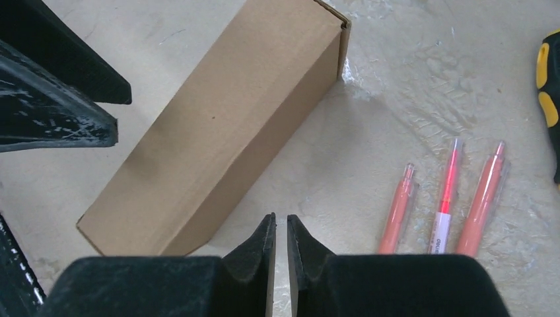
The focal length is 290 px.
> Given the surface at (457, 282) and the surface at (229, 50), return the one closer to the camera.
The surface at (457, 282).
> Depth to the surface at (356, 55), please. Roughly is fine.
23 cm.
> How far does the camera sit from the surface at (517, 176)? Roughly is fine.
19 cm.
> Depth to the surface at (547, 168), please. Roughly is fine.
19 cm.
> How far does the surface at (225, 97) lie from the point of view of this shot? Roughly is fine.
15 cm.
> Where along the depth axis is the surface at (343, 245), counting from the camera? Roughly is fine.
22 cm.
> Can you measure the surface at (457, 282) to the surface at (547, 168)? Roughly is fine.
22 cm.
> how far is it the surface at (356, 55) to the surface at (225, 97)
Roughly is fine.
13 cm.
